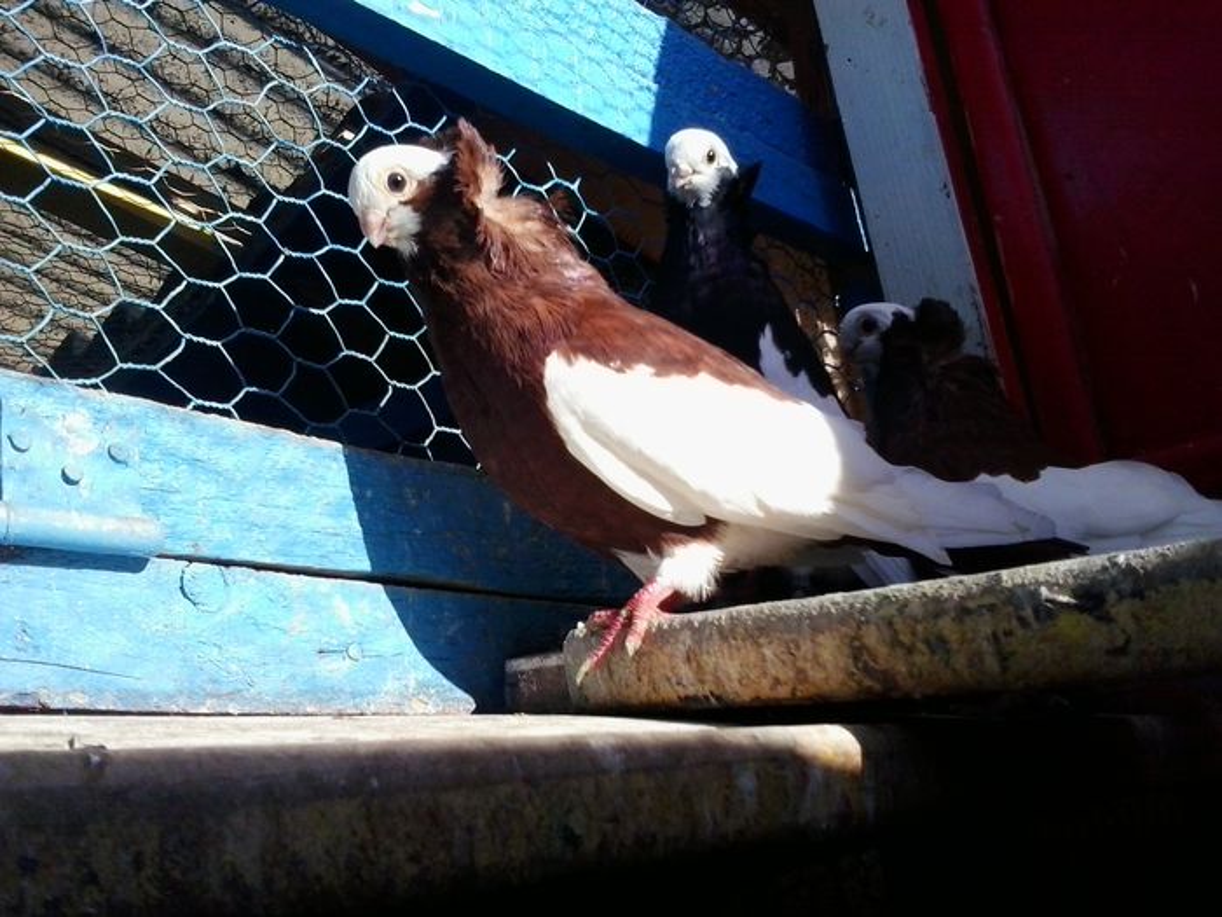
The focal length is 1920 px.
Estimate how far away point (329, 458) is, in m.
0.760
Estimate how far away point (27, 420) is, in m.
0.669
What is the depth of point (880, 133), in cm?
98.4
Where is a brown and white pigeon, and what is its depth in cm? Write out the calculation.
Position in the image: (638, 404)
Endpoints: (350, 199), (1062, 545)
Apparent span = √((1062 − 350)² + (545 − 199)²) = 792 px
True span ≈ 32.0 cm
Distance = focal length × true span / apparent span = 1920 × 32.0 / 792 = 77.6 cm
